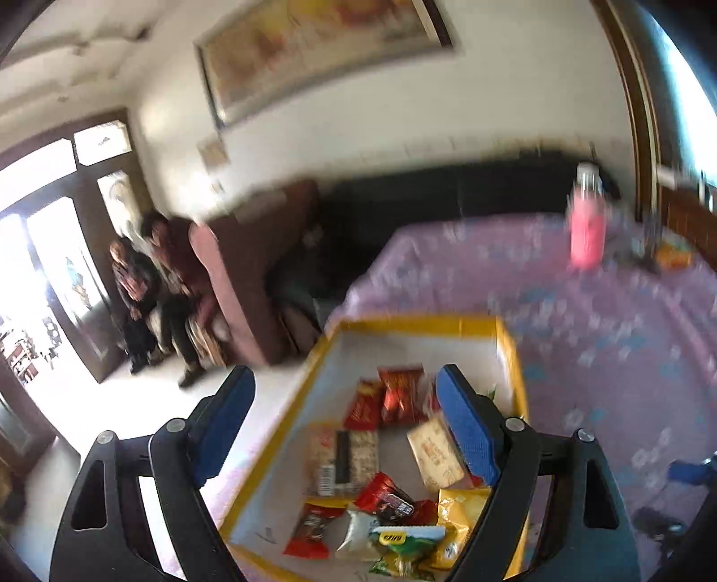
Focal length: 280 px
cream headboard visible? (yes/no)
No.

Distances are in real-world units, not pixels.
Give me the direct distance from the spot at (x=330, y=224) to the spot at (x=471, y=483).
Roughly 1.68 metres.

Given 4 metres, is the spot at (x=217, y=378) nearer the camera than that? (yes/no)
Yes.

Depth difference? the spot at (x=512, y=313) vs. the beige packet at (x=437, y=452).
The spot at (x=512, y=313) is 0.16 metres farther back.

